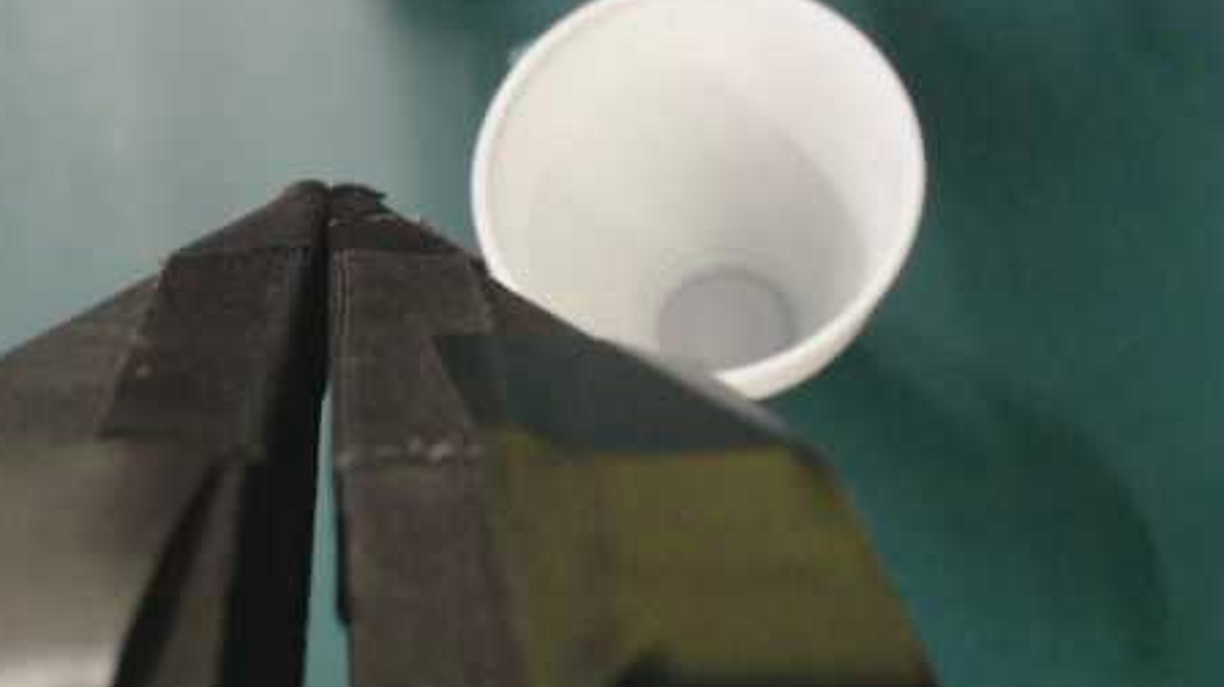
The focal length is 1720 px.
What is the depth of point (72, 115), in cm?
42.3
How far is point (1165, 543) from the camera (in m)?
0.316
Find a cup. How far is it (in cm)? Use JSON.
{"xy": [699, 167], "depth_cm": 35.3}
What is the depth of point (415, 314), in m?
0.091
